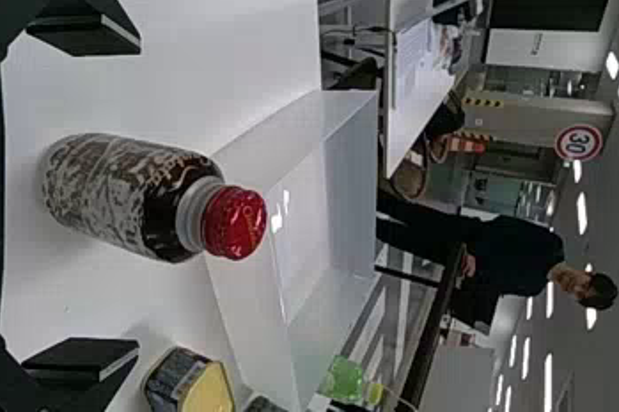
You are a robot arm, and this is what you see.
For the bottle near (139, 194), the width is 0.06 metres.
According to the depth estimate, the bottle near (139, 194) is 0.19 metres from the camera.
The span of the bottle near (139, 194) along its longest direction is 0.14 metres.
